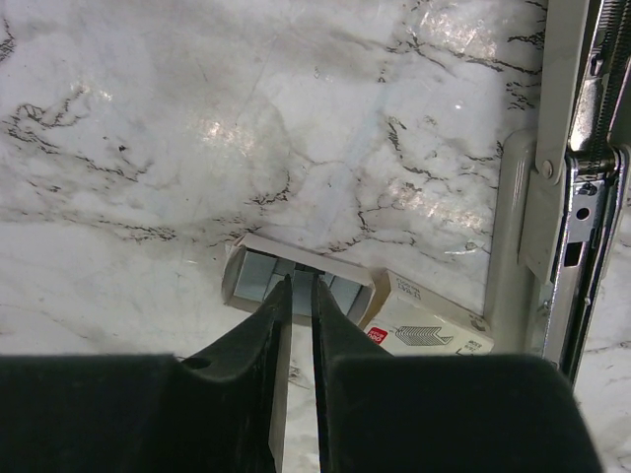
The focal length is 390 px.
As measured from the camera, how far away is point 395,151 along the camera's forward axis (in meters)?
0.141

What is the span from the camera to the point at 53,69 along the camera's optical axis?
0.424ft

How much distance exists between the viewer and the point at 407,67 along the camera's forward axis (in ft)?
0.415

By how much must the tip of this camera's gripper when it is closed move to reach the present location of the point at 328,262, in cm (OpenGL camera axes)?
(1.0, 1.0, -1.2)

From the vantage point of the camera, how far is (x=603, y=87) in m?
0.108

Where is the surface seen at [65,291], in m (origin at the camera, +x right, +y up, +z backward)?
(-0.116, -0.024, -0.176)

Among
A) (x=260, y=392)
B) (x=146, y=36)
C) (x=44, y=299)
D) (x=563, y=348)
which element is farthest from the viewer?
(x=44, y=299)

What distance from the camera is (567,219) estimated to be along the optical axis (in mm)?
122

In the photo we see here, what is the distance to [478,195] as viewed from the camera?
14.8 centimetres

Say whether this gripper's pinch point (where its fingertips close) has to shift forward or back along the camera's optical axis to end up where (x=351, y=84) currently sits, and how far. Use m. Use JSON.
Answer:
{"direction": "back", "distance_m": 0.019}

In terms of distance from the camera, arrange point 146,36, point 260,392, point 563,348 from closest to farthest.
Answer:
point 260,392 < point 146,36 < point 563,348

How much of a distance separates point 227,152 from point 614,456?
279 mm

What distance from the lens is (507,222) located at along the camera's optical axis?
0.153 metres

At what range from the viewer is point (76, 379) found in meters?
0.033

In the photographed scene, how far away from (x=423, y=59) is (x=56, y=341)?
0.210 metres

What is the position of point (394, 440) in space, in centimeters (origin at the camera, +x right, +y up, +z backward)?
(0.6, -1.6, -3.0)

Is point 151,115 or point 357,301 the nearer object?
point 151,115

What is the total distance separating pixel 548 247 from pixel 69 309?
0.204 meters

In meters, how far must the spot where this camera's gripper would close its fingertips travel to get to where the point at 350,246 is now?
0.028

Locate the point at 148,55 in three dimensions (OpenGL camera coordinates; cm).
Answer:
(-5.6, 6.0, -12.6)

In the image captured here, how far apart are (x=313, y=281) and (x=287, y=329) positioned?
29 millimetres

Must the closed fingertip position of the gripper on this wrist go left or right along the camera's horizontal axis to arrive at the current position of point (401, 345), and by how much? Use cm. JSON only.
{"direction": "right", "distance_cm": 4.2}

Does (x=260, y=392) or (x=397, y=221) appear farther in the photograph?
(x=397, y=221)

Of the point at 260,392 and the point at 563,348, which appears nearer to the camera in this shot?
the point at 260,392

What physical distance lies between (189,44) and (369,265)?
0.347ft

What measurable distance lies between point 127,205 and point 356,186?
0.091 metres

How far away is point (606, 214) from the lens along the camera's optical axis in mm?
122
